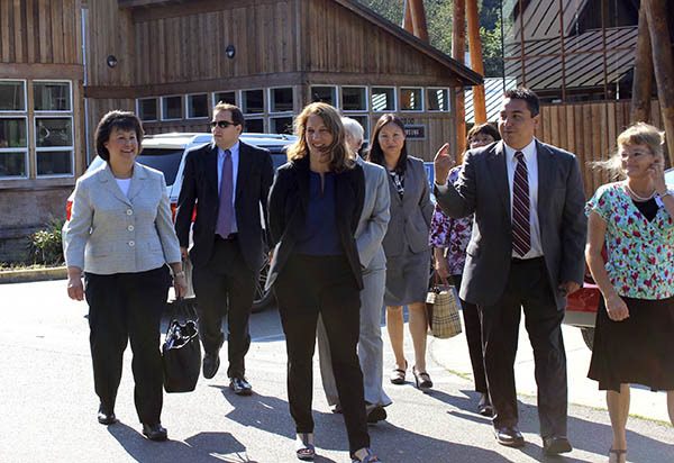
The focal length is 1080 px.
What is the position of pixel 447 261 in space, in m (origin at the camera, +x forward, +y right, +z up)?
(7.77, 0.80, -0.21)

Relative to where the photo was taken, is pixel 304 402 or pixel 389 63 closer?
pixel 304 402

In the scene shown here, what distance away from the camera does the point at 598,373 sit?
5.75 m

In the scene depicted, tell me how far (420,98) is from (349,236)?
17785 mm

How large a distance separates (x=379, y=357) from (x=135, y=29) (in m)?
18.1

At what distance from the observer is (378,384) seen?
22.8ft

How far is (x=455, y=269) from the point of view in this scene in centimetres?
775

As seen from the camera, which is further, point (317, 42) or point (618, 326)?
point (317, 42)

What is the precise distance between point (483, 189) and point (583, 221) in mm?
595

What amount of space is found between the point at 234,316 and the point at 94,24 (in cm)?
1670

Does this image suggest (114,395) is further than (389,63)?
No

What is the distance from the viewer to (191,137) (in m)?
11.1

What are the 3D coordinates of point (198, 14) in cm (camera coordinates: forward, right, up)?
(2259, -291, 456)

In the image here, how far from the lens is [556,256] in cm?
611

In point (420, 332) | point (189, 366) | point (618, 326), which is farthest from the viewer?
point (420, 332)

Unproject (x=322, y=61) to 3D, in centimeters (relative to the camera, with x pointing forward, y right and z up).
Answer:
(2145, -28, 339)

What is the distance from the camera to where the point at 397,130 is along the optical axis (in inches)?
303

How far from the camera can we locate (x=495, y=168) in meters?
6.21

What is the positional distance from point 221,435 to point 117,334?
919 millimetres

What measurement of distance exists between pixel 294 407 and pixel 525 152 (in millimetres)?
1964

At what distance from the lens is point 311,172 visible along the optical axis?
19.9 ft

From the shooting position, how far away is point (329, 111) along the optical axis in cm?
597

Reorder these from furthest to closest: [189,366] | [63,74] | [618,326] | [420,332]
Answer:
[63,74] → [420,332] → [189,366] → [618,326]
